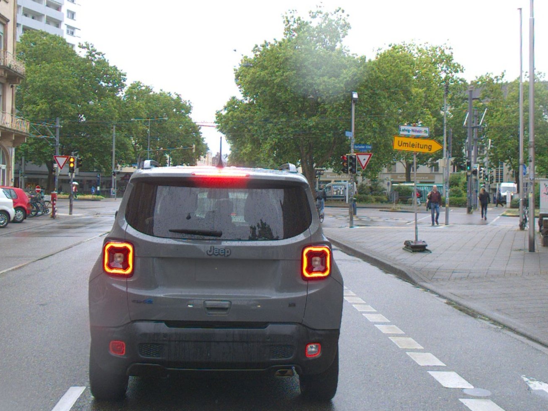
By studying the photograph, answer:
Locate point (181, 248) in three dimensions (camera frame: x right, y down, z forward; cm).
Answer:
(-59, 26, 432)

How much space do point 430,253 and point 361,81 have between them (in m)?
55.5

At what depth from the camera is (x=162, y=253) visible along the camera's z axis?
172 inches

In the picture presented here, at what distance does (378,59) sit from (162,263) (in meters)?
71.0

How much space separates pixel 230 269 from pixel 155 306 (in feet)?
1.73

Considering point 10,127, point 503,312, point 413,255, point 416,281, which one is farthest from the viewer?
point 10,127

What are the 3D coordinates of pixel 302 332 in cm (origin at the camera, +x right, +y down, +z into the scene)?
(18, 79, 444)

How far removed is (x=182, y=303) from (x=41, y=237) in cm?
1890

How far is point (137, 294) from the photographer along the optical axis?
4.32m

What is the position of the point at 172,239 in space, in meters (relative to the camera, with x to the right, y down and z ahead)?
(-0.65, 0.21, 4.34)

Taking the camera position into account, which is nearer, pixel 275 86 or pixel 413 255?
pixel 413 255

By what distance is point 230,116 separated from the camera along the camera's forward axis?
73.9 m

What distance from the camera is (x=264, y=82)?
71.8 m

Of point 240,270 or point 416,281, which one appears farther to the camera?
point 416,281

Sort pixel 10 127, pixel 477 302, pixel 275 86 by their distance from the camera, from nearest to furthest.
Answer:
pixel 477 302
pixel 10 127
pixel 275 86

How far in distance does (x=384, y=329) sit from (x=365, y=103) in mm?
63925

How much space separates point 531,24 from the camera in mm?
15755

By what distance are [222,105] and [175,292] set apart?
7328 cm

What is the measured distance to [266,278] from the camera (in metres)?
4.37

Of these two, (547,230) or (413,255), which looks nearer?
(413,255)

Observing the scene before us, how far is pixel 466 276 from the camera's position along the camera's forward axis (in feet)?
39.8

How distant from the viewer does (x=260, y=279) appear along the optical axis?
4344 millimetres

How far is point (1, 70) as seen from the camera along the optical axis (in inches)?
1587
